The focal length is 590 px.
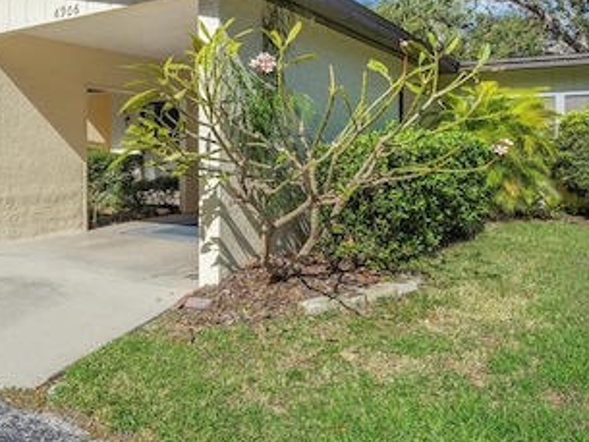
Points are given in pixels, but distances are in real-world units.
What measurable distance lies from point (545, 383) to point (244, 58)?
12.0 ft

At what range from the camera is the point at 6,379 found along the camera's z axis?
12.4 ft

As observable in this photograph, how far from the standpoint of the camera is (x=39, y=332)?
4.59 meters

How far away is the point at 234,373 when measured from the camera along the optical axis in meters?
3.97

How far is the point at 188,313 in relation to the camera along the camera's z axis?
16.5 ft

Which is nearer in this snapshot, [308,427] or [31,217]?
[308,427]

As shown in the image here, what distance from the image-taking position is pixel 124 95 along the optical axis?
40.0 feet

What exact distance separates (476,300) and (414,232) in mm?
1032

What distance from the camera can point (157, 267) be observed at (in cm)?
685

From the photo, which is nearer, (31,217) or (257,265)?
(257,265)

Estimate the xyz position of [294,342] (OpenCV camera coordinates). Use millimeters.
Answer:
(-35, 867, 4478)

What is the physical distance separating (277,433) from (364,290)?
2.33 meters

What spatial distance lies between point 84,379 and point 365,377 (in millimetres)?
1807

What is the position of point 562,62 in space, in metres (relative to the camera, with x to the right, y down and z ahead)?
(4.98, -3.09, 12.19)

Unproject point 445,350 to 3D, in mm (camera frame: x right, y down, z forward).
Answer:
(988, 868, 4498)

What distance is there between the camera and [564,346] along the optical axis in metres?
4.67

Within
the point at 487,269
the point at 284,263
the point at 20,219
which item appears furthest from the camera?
the point at 20,219

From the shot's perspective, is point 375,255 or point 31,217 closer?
point 375,255

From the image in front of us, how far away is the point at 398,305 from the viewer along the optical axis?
5316 millimetres

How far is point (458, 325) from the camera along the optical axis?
197 inches

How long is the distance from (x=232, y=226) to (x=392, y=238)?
161cm

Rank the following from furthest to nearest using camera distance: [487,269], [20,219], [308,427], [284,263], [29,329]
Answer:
[20,219]
[487,269]
[284,263]
[29,329]
[308,427]

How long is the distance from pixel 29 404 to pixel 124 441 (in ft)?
2.47
